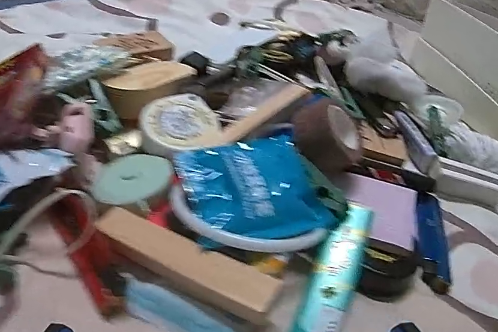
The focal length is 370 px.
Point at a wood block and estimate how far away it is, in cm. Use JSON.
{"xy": [207, 277], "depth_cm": 14.9}
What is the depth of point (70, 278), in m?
0.16
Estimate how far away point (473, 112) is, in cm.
33.9
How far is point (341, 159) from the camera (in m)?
0.20
